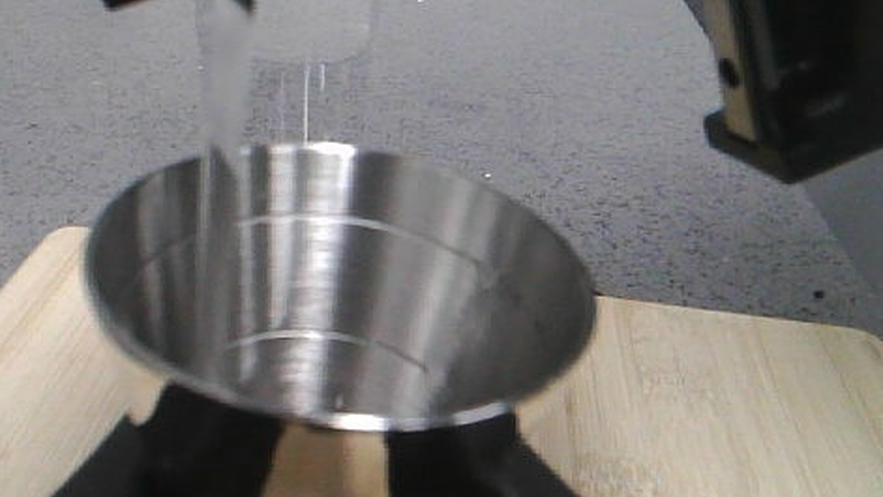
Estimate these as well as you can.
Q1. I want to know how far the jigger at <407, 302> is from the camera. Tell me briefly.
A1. Roughly 10.5cm from the viewpoint.

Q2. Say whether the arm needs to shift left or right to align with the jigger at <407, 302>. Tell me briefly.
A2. Right, as far as I can tell.

